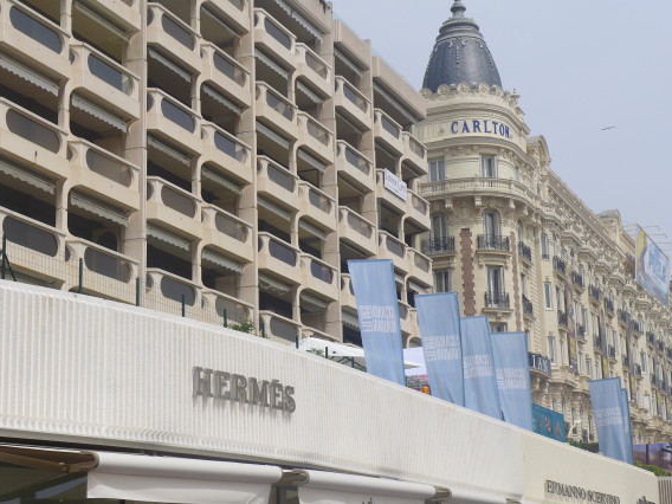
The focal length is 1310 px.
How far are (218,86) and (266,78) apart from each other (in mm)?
5800

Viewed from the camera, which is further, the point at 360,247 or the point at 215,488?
the point at 360,247

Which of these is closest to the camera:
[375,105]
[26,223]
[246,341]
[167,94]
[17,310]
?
[17,310]

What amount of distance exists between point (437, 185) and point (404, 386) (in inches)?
1709

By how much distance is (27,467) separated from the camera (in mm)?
13620

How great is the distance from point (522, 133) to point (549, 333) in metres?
10.7

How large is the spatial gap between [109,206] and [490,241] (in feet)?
110

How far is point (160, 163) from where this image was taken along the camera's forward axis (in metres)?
39.2

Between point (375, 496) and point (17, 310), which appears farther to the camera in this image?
point (375, 496)

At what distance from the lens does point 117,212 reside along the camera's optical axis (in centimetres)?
3492

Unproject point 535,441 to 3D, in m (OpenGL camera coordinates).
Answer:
(4.56, -4.35, -29.85)

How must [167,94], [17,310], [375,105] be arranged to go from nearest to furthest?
[17,310], [167,94], [375,105]

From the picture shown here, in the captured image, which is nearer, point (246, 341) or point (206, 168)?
point (246, 341)

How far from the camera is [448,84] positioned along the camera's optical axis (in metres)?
68.0

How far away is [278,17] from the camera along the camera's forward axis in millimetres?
47874

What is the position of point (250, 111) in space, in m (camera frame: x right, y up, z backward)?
(-2.81, 4.60, -42.88)

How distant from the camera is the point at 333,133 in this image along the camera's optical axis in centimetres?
4919

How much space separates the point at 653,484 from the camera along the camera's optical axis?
44.1 metres

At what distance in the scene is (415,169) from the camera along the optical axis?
5883 cm

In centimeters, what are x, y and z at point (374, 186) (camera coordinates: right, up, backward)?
(156, 266, -5280)

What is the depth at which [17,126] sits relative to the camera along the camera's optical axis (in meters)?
30.9

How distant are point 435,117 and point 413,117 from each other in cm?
722

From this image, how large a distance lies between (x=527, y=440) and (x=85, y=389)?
1666 cm
